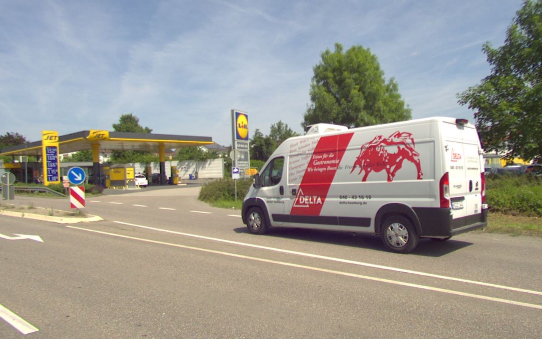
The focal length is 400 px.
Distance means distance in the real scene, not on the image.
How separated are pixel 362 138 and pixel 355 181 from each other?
0.87 metres

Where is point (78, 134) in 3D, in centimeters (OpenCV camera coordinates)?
(-1981, -352, 4171)

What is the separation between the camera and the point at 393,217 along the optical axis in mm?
7436

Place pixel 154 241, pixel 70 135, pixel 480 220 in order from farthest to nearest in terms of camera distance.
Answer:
pixel 70 135 → pixel 154 241 → pixel 480 220

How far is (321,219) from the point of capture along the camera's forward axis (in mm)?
8688

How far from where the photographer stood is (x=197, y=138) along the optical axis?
2008 inches

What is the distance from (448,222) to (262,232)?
5.29 m

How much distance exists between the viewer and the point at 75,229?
12.2 m

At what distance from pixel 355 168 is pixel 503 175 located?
8.82ft

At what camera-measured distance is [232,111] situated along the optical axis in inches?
1118

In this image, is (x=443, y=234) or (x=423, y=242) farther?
(x=423, y=242)

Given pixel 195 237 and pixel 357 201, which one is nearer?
pixel 357 201

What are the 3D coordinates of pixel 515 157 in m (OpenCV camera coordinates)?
(4.35, -0.21, 6.95)

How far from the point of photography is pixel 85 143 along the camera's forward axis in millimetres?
42766

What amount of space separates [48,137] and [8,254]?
36.5 m

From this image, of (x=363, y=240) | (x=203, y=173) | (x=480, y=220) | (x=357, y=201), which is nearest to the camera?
(x=480, y=220)

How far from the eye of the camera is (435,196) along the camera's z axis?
6.89m

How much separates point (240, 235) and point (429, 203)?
514cm

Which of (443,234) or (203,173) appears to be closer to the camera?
(443,234)

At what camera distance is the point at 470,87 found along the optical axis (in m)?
19.3

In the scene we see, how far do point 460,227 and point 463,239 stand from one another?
216mm

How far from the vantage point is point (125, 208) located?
21.5m

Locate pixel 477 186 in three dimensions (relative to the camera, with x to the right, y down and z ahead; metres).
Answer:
(3.35, 0.27, 6.38)
